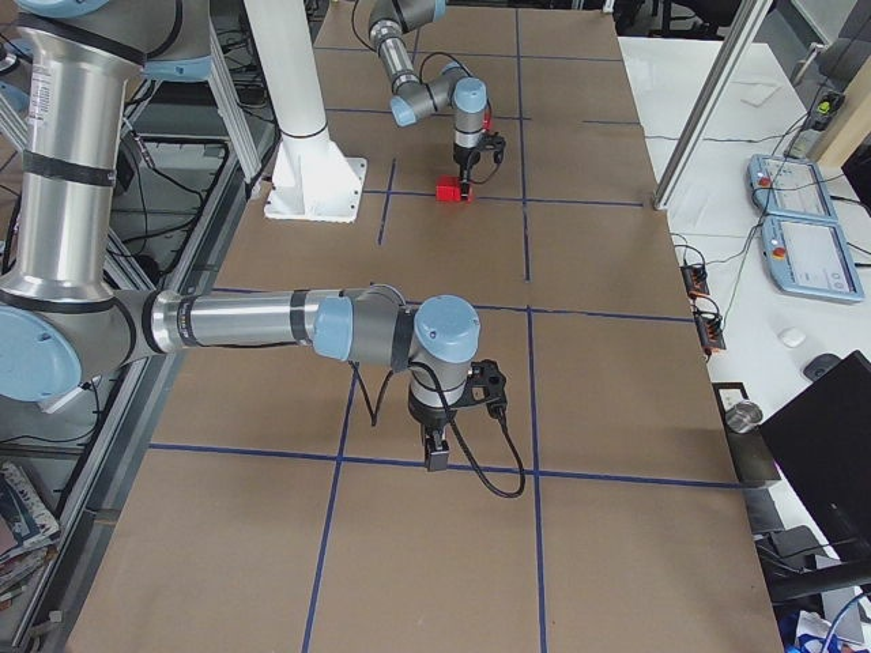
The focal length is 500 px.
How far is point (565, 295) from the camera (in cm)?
126.6
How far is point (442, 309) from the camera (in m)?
0.575
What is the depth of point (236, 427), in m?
1.062
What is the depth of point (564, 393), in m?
1.110
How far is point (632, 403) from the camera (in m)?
1.095
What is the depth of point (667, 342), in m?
1.186
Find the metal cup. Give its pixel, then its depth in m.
(742, 416), 1.087 m
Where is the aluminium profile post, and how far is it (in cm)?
(751, 21), 101.5 cm
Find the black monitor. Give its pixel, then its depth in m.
(822, 437), 0.855 m
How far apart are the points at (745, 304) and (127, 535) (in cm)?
155.4
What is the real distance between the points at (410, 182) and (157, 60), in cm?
91.7
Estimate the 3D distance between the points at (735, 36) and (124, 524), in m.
1.569
